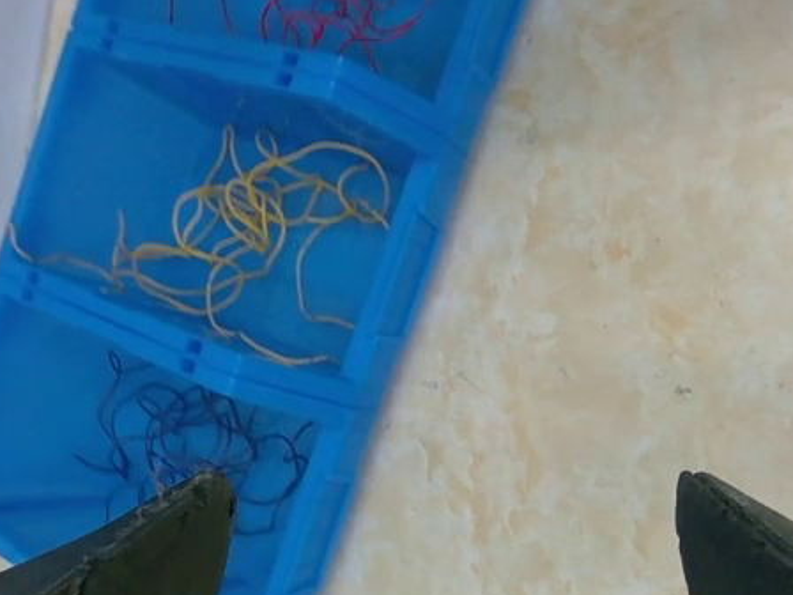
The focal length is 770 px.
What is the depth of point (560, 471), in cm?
42.0
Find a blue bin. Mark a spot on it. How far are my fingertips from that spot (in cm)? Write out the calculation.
Where the fingertips would meet: at (451, 492), depth ~ 14.9 cm
Blue bin: at (138, 114), depth ~ 49.2 cm
Ahead = object depth - fingertip depth = 49.2 - 14.9 = 34.3 cm
Right of the fingertips ~ -20.3 cm
Down from the fingertips ~ -20.0 cm
Straight-line distance = sqrt(ahead**2 + right**2 + down**2) = sqrt(34.3**2 + (-20.3)**2 + (-20.0)**2) = 44.6 cm
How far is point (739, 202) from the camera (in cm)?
39.3
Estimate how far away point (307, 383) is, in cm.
39.8
